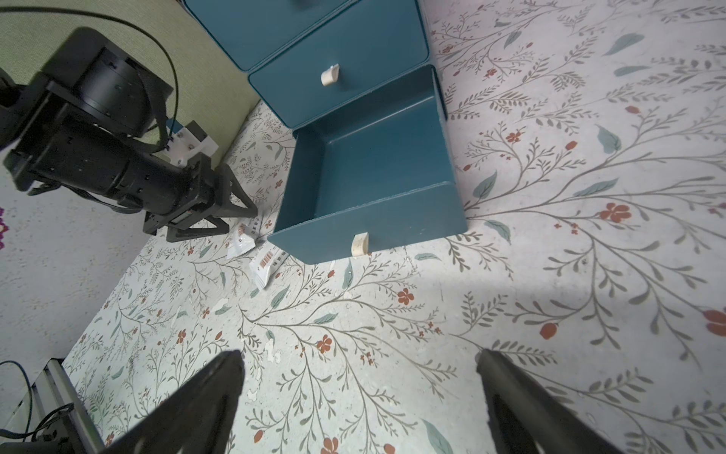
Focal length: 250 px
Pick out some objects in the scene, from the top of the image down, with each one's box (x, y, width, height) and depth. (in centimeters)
- blue drawer box: [249, 0, 181, 129], 24.4 cm
- blue drawer box: [184, 0, 173, 72], 23.9 cm
- blue drawer box: [269, 66, 198, 198], 32.3 cm
- white packet: [250, 241, 39, 48], 32.2 cm

